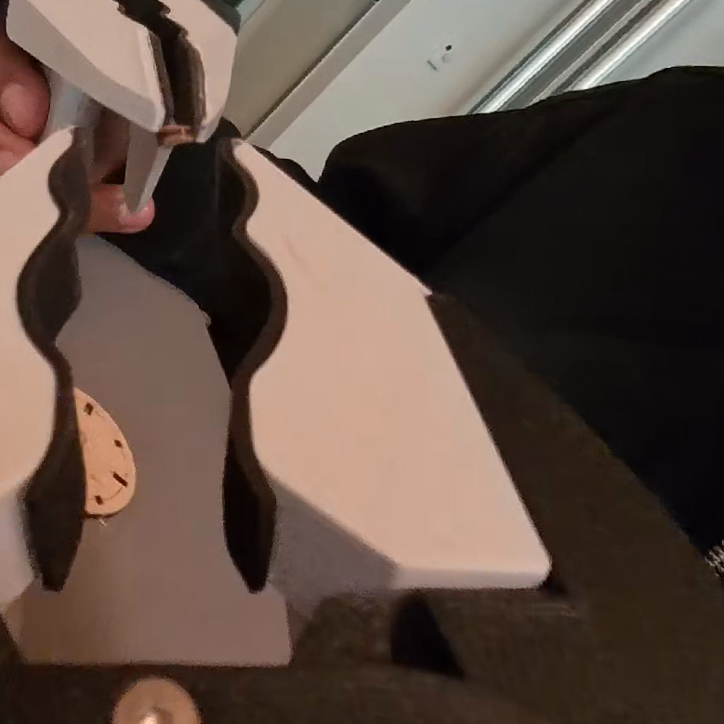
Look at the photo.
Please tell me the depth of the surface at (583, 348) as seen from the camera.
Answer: It's 0.313 meters away.
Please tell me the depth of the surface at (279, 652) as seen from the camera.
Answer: It's 0.270 meters away.
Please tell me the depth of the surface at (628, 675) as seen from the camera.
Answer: It's 0.070 meters away.
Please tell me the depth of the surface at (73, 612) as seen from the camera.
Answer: It's 0.204 meters away.
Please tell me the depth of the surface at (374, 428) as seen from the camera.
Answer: It's 0.082 meters away.
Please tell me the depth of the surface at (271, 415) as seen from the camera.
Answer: It's 0.080 meters away.
